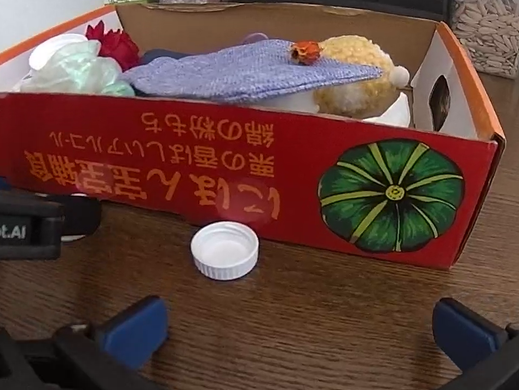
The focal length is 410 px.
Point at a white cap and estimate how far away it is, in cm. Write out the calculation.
Position in the image: (225, 247)
Opposite edges: (191, 251), (258, 251)
Size in pixels = 258 − 191 = 67 px
Physical size ≈ 3.0 cm
Depth = focal length × physical size ÷ size in pixels = 410 × 3.0 ÷ 67 = 18.4 cm
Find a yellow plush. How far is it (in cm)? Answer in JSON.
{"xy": [369, 98], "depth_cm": 24.0}
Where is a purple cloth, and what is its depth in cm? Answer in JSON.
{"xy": [259, 71], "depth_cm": 17.3}
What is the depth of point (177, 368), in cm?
13.7
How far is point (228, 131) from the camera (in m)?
0.16
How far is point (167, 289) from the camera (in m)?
0.17
